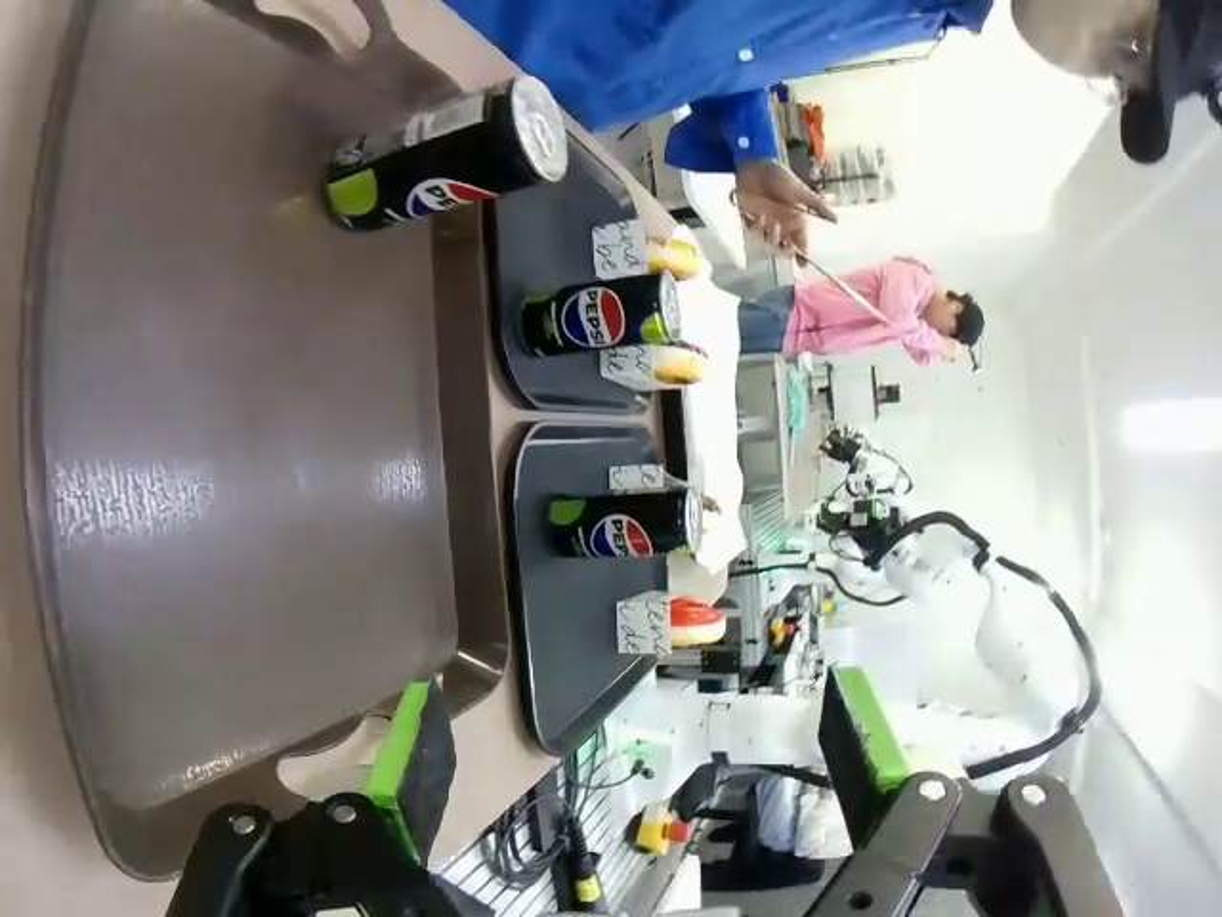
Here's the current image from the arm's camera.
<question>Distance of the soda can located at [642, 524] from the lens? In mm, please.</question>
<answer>525 millimeters</answer>
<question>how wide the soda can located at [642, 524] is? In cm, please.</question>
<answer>4.9 centimeters</answer>
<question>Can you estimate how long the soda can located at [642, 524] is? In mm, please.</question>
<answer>119 millimeters</answer>
